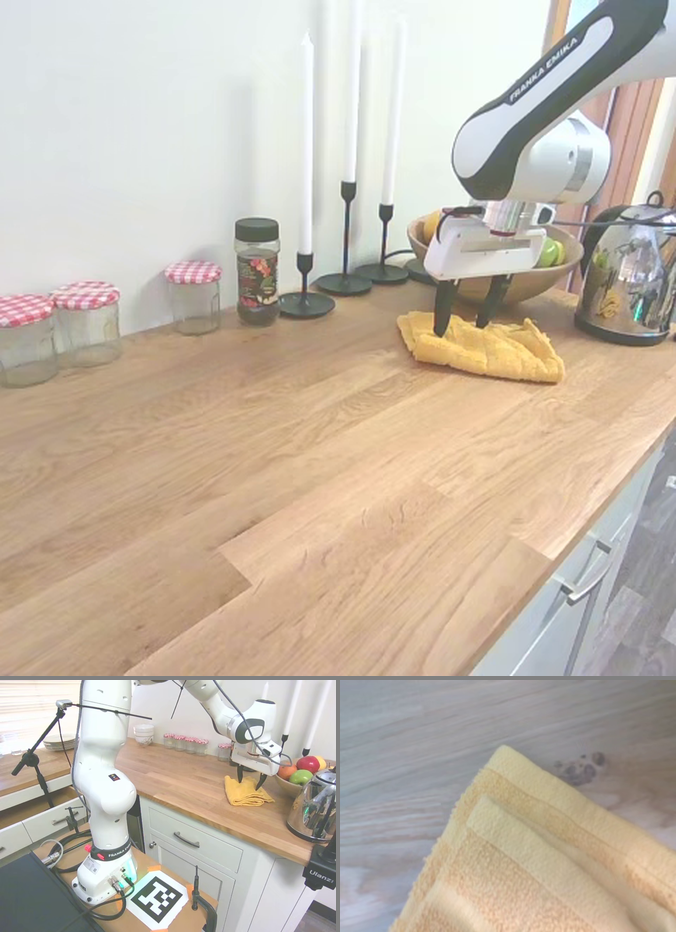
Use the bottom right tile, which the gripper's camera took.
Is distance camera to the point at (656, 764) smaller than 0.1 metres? no
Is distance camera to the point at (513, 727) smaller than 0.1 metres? no
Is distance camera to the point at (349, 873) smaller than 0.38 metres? yes
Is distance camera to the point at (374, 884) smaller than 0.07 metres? no
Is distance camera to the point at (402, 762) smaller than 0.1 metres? no
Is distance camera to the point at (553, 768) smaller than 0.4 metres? yes
